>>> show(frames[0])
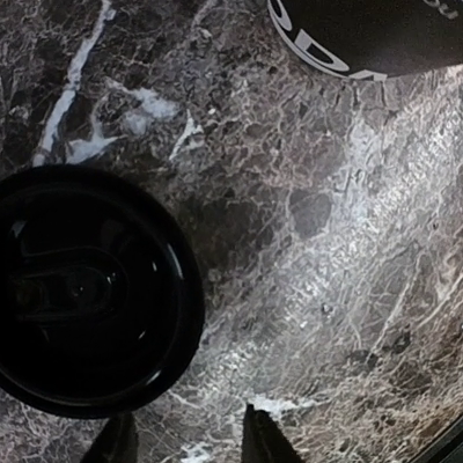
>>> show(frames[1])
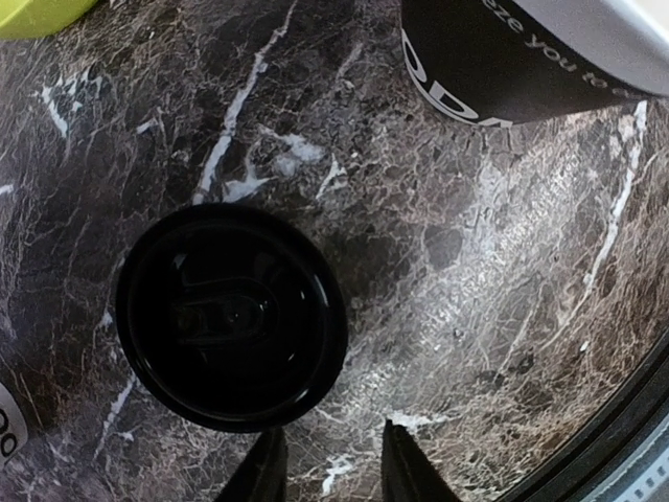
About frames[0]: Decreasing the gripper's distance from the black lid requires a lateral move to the left.
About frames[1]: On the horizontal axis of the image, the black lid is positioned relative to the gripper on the left.
